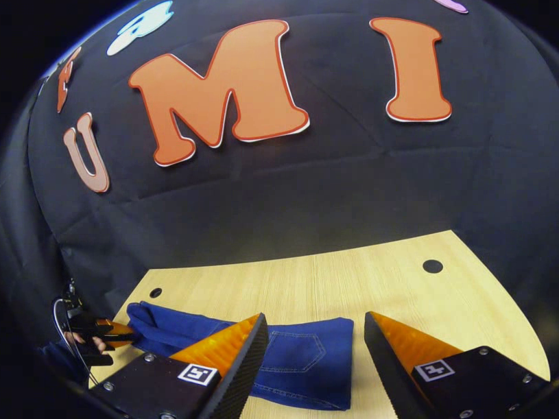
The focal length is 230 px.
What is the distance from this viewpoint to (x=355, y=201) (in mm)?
507

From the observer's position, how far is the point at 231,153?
458 millimetres

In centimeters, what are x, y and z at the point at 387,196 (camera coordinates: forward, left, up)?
(48.6, -26.0, 3.9)

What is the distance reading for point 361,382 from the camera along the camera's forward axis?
24.1 cm

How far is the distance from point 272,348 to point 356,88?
59.1cm

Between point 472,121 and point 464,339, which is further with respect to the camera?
point 472,121

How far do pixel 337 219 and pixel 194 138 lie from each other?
412 mm

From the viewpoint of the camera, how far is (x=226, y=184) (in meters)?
0.51

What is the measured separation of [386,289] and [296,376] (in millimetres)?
302

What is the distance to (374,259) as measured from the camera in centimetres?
54.6

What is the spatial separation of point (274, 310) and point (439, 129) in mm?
613

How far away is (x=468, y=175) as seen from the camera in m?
0.40

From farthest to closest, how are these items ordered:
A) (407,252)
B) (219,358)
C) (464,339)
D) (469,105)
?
(407,252) > (469,105) > (464,339) > (219,358)

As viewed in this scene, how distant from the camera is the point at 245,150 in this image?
17.76 inches

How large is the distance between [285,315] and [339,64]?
24.12 inches

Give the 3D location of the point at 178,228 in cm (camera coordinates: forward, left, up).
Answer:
(62.0, 31.0, -5.9)

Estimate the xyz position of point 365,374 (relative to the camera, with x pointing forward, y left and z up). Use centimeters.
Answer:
(25.5, -13.7, -32.6)

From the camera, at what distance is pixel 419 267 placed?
456mm

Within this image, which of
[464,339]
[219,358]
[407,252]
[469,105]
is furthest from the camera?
[407,252]

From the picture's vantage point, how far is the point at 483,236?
458 millimetres

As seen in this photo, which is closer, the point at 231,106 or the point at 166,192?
the point at 231,106

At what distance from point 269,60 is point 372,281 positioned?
1.965 feet
